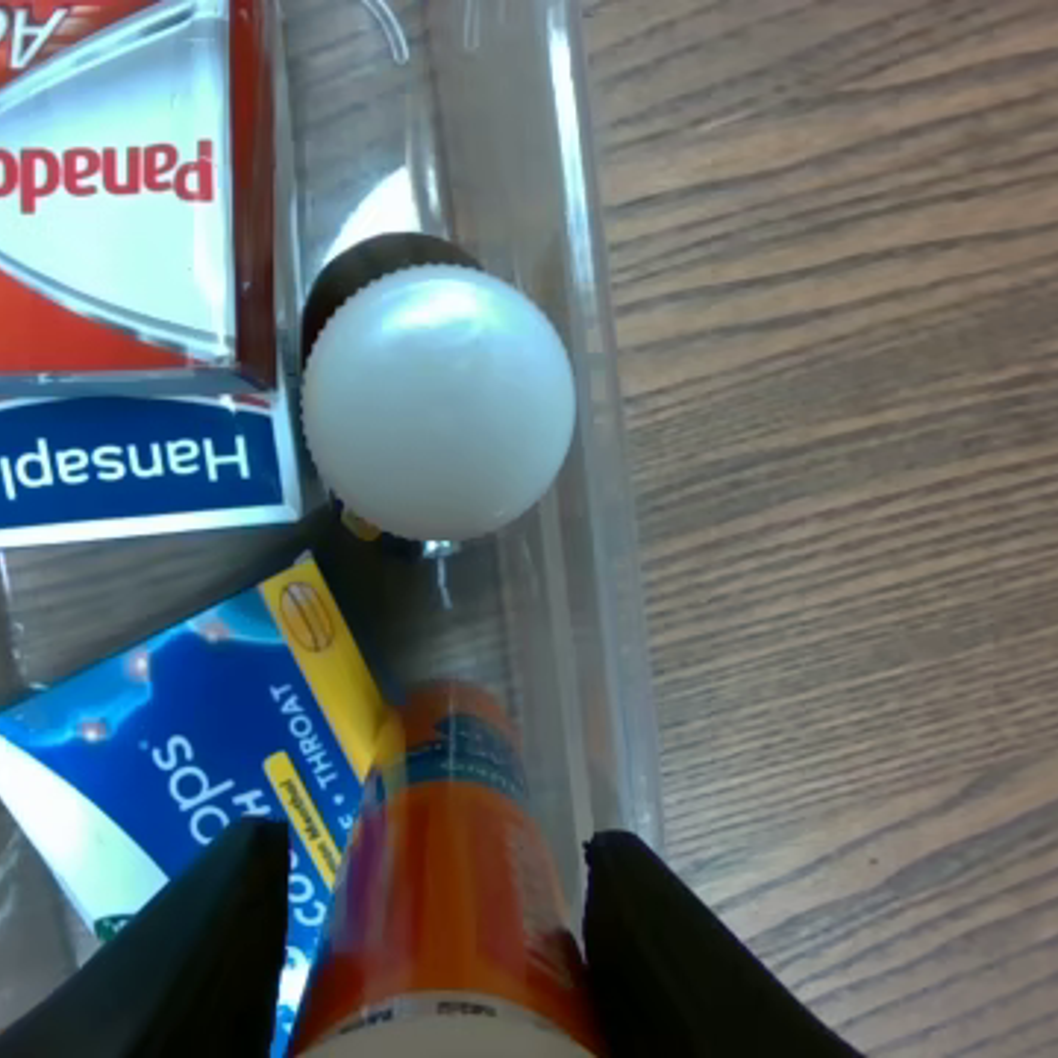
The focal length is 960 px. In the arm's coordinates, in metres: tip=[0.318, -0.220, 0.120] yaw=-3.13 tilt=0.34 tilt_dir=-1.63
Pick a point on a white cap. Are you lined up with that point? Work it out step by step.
White cap: pixel (439, 368)
Spot straight below the gripper: (423, 869)
Offset right in the picture ≈ 0.001 m
Offset up in the picture ≈ 0.050 m
Picture right, in the arm's axes = (cos(yaw), sin(yaw)) = (cos(-3.13), sin(-3.13)) = (-1.000, -0.012)
Picture up, in the arm's axes = (-sin(yaw), cos(yaw)) = (0.012, -1.000)
Move = offset right * picture right + offset up * picture up = 0.001 * (-1.000, -0.012) + 0.050 * (0.012, -1.000) = (0.000, -0.050) m
Goal = tip + move = (0.318, -0.220) + (0.000, -0.050) = (0.318, -0.270) m
Distance to move = sqrt(0.000^2 + (-0.050)^2) = 0.050 m
Lined up (within 0.02 m)? 0.050 >= 0.02, so no
